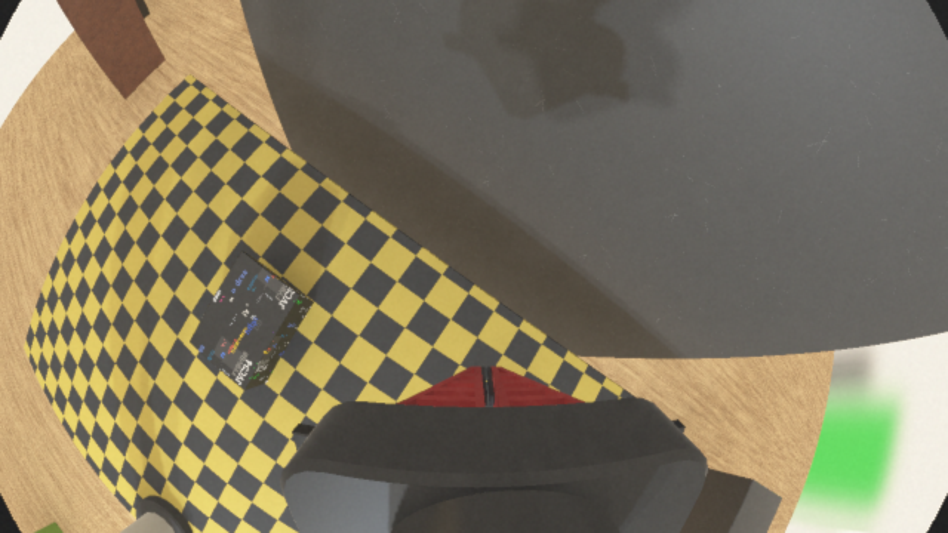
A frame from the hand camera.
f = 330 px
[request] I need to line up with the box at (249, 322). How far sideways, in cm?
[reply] 19.6 centimetres left
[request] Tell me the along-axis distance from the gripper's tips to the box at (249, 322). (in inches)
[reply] 3.2 inches
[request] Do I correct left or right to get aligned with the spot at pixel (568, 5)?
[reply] right
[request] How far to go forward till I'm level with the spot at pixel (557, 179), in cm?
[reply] 19.7 centimetres
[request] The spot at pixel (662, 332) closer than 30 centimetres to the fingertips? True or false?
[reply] false
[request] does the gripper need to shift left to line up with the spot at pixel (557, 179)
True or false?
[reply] false
